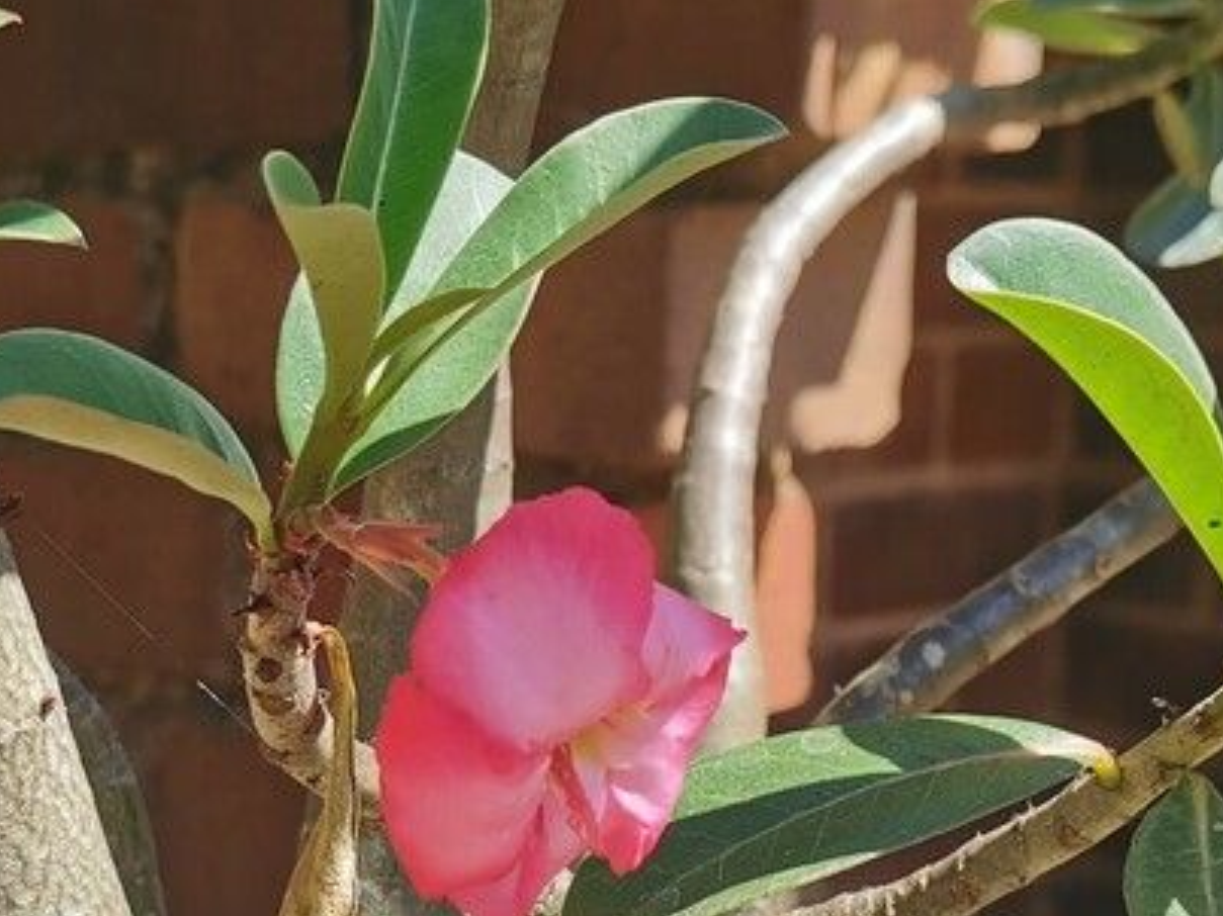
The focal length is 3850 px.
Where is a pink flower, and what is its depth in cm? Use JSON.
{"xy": [544, 708], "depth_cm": 56.6}
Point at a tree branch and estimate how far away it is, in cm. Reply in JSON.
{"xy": [784, 268], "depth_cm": 89.5}
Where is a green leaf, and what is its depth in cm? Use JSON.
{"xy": [811, 820], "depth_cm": 64.7}
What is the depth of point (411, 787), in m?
0.569
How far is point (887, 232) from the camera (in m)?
1.137
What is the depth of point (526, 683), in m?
0.565
